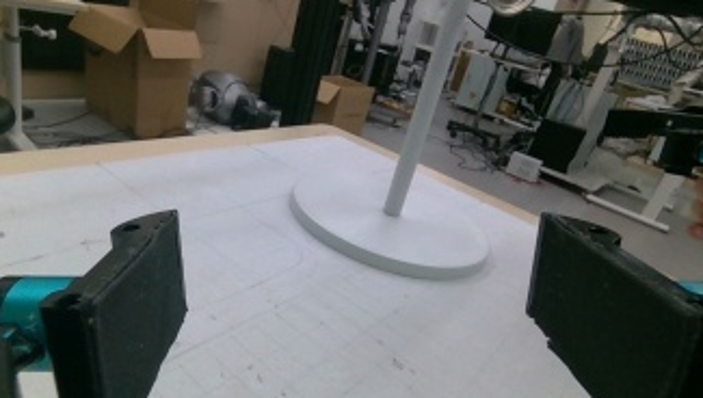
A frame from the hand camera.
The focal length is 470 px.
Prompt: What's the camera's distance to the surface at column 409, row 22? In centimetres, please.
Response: Its depth is about 426.3 centimetres.

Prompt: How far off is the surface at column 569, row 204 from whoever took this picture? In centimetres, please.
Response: 317.4 centimetres.

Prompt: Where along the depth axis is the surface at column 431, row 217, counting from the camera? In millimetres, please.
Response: 516 millimetres.

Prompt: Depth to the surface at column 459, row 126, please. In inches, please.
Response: It's about 155.1 inches away.

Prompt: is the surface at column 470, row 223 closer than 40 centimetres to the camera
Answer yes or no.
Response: no

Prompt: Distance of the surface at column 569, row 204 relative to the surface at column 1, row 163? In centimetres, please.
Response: My estimate is 327.1 centimetres.

